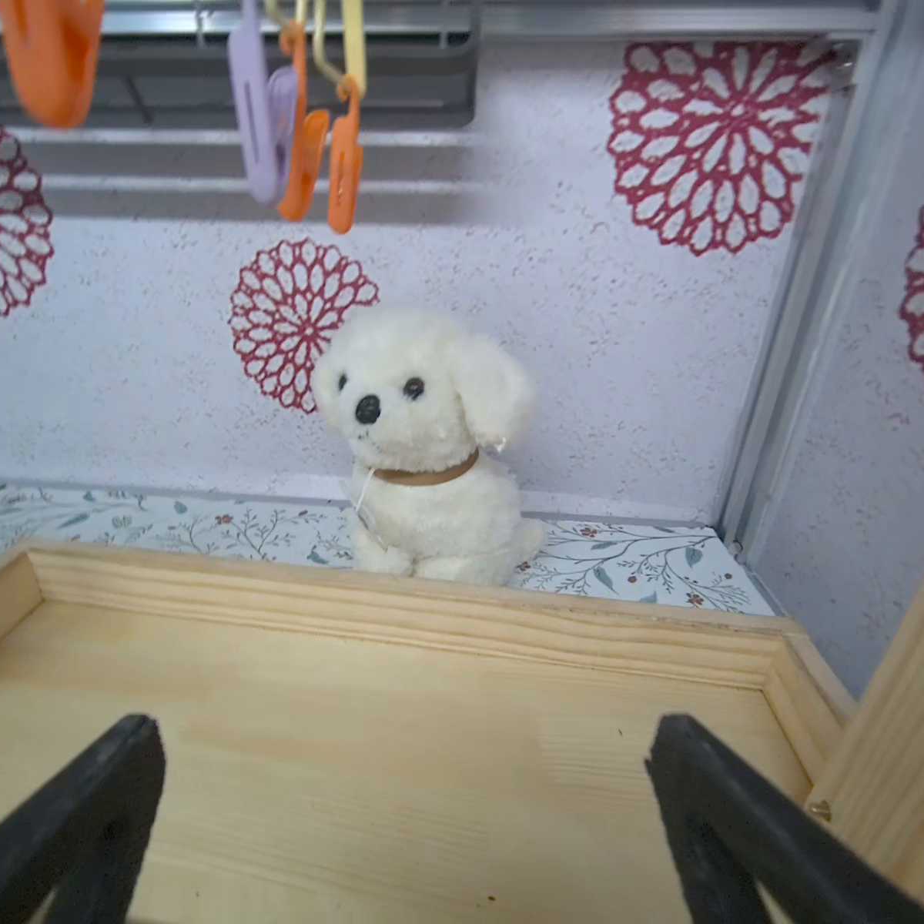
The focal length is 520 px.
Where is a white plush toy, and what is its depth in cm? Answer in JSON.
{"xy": [420, 390], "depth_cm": 34.2}
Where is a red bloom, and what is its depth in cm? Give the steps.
Pixel: (718, 107)
Opposite edges: (608, 141), (810, 151)
Span in the image = sqrt((810 - 608)**2 + (151 - 141)**2) = 202 px
Real span ~ 16.9 cm
Distance = focal length * real span / span in the image = 520 * 16.9 / 202 = 43.5 cm
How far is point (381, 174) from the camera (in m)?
0.481
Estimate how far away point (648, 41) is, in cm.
42.5
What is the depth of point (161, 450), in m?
0.612
